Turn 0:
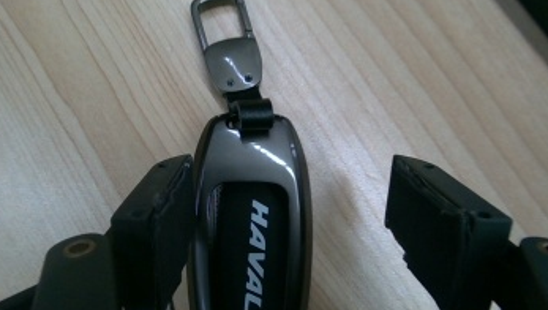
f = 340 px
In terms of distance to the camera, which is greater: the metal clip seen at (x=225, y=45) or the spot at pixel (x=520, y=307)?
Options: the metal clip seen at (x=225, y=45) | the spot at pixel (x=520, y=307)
the metal clip seen at (x=225, y=45)
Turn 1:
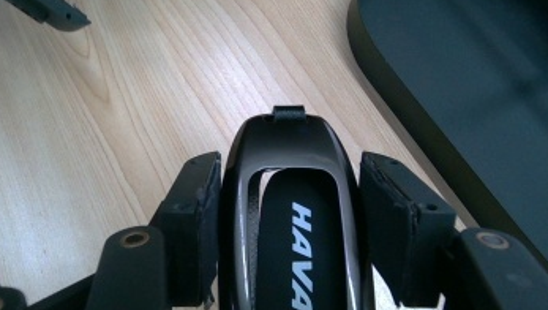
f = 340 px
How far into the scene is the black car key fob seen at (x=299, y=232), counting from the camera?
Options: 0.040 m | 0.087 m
0.087 m
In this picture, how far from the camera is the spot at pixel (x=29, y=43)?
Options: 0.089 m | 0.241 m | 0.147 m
0.241 m
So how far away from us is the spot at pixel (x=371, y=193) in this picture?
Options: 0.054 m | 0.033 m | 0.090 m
0.090 m
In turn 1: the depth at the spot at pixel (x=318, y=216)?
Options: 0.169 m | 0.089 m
0.089 m
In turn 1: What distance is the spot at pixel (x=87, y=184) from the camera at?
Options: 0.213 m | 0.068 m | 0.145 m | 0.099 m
0.213 m
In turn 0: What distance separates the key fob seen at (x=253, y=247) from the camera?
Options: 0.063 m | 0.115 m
0.115 m
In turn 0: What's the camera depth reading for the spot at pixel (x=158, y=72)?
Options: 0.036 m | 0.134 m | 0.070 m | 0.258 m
0.134 m
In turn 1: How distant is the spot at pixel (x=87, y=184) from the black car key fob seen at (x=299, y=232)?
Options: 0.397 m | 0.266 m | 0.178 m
0.178 m
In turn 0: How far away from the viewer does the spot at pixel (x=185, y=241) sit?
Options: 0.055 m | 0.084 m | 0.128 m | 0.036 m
0.084 m
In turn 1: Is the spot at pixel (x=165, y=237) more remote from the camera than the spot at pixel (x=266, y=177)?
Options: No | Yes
No
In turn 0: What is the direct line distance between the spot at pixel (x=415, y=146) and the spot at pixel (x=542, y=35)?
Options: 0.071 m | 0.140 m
0.071 m
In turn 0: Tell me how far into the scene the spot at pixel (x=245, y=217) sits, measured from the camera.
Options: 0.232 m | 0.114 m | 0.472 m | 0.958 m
0.114 m
